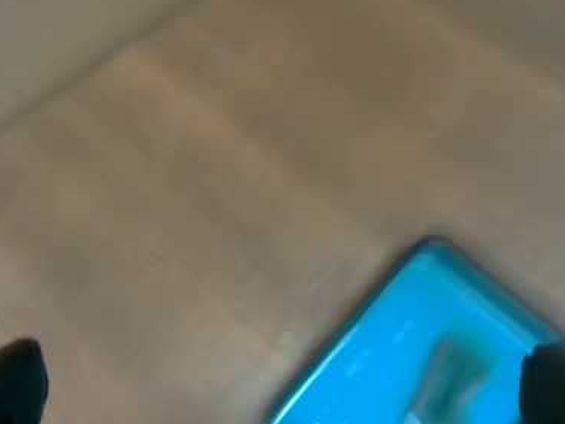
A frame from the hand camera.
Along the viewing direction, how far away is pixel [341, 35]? 0.685 metres
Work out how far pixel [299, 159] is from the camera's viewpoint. 0.588 metres
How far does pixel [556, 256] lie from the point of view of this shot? 0.546 metres
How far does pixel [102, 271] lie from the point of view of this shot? 0.513 metres
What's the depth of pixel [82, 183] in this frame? 0.558 metres
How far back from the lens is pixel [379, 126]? 0.616 metres
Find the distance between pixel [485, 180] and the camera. 0.587 metres
